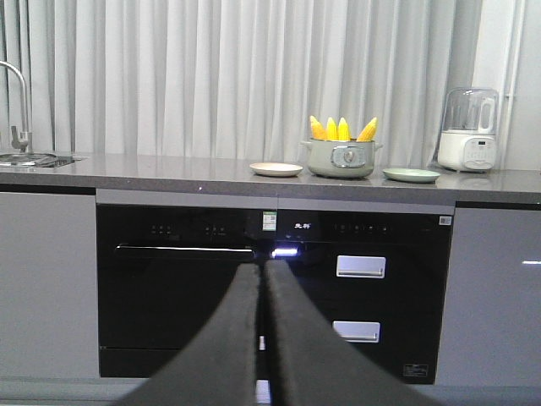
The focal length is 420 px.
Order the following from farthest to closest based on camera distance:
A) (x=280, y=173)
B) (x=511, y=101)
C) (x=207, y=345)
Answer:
1. (x=511, y=101)
2. (x=280, y=173)
3. (x=207, y=345)

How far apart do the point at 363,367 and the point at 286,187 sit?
1.288m

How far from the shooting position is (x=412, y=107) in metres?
1.950

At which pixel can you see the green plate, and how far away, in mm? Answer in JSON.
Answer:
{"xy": [412, 176], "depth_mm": 1443}

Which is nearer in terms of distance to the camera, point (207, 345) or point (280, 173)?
point (207, 345)

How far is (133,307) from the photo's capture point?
1.403 m

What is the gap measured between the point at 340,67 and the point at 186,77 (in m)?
0.702

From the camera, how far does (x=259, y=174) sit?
4.948ft

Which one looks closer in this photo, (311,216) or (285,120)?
(311,216)

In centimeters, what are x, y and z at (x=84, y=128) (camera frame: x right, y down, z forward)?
(-81.3, -26.4, 194.1)

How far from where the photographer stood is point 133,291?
1392 mm

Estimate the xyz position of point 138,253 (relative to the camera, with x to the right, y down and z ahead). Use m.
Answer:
(-0.402, 0.222, 1.370)

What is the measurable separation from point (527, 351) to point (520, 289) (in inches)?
9.53

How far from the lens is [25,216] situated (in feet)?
4.352

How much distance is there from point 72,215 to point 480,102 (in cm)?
166.8

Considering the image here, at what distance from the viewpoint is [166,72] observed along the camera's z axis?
6.230 ft

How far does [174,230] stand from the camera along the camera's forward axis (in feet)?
4.506

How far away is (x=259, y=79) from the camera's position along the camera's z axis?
191.1cm
